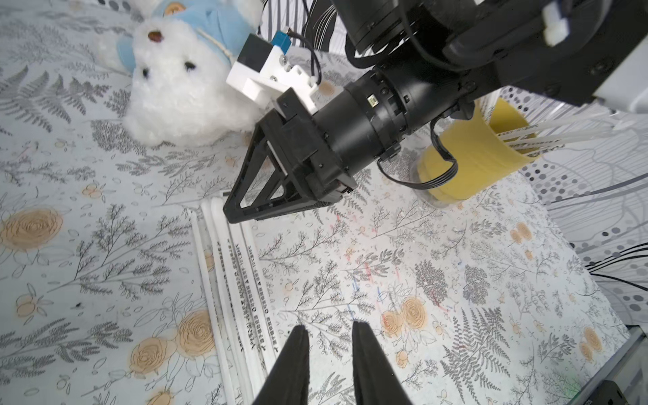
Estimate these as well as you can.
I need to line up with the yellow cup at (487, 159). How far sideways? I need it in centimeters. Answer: 21.7 centimeters right.
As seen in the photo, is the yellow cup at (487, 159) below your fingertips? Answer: No.
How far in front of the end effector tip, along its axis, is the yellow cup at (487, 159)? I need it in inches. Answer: 9.5 inches.
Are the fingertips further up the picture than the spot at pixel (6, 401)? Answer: Yes.
